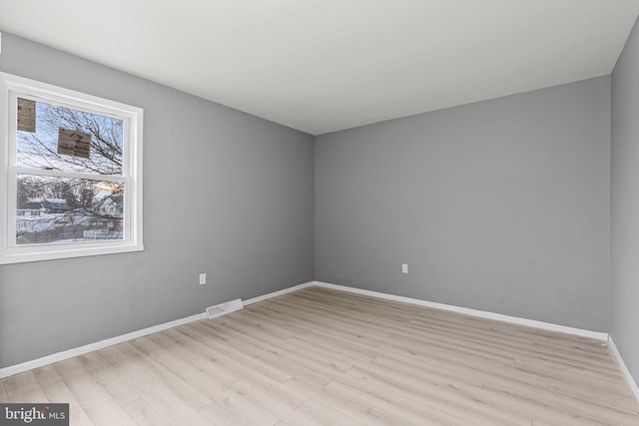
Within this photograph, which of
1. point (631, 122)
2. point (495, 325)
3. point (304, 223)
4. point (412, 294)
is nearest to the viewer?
point (631, 122)

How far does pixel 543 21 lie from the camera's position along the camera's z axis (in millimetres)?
2102

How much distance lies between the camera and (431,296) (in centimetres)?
394

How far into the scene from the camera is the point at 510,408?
1.89 meters

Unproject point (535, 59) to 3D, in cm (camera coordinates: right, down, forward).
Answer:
(179, -127, 262)

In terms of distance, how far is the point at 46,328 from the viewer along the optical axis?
7.97 ft

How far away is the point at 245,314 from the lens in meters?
3.63

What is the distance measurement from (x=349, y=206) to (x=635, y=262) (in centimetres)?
313

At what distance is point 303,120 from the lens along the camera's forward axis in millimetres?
4316

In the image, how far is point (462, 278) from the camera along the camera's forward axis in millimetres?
3701

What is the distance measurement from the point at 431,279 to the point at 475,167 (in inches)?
57.0

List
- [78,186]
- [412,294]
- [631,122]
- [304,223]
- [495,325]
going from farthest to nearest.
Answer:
[304,223] → [412,294] → [495,325] → [78,186] → [631,122]

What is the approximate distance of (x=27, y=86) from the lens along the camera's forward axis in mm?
2338

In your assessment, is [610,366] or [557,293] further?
[557,293]

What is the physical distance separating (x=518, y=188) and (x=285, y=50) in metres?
2.73

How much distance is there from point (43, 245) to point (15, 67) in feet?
4.37

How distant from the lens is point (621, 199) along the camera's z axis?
96.6 inches

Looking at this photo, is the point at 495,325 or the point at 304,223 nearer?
the point at 495,325

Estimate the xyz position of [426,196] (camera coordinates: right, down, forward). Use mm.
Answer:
(1357, -215, 3990)

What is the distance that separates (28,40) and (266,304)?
3.32 metres

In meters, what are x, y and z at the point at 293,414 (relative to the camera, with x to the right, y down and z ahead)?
(-0.15, 1.18, 1.84)

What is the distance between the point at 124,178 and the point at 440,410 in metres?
3.13

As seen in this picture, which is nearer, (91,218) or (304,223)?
(91,218)
